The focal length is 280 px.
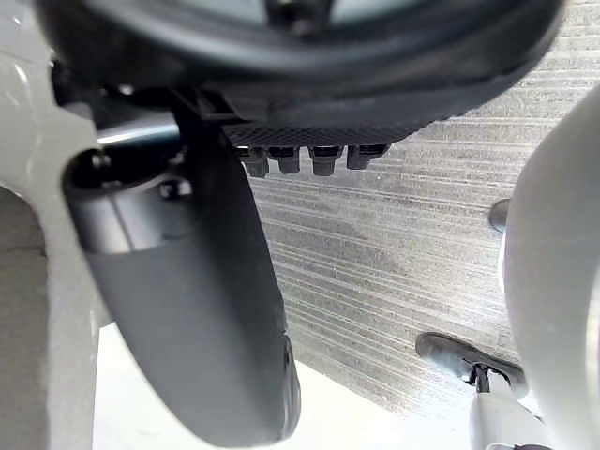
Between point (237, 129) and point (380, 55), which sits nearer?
point (380, 55)

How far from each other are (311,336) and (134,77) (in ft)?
2.636

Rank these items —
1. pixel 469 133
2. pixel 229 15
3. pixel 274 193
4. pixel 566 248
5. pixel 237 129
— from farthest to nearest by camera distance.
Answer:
pixel 274 193, pixel 469 133, pixel 566 248, pixel 237 129, pixel 229 15

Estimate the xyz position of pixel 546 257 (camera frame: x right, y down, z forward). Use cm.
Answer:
(13.4, 1.6, 15.5)

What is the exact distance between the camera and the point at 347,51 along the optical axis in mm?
45

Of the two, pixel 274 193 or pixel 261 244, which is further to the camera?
pixel 274 193

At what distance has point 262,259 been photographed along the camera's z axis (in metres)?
0.070

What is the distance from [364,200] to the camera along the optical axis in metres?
0.695

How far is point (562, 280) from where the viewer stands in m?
0.146

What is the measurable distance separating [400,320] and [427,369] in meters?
0.118

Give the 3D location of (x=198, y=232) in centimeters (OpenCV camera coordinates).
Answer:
(-1.9, 0.1, 5.1)

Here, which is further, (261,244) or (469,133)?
(469,133)

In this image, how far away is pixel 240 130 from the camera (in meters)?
0.071

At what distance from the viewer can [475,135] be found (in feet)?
1.874

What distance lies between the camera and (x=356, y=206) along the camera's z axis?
70.6cm

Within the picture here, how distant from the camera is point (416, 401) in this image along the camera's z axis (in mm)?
649

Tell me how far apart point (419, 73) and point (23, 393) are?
0.737 feet

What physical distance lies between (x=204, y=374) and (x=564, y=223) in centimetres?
17.8

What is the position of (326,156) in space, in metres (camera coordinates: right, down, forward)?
(0.009, -0.028, 0.111)

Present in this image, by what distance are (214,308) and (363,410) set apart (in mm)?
776

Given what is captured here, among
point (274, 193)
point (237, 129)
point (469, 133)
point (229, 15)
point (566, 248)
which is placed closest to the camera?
point (229, 15)

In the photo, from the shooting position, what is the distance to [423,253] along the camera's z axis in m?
0.631

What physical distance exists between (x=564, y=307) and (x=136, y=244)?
195mm
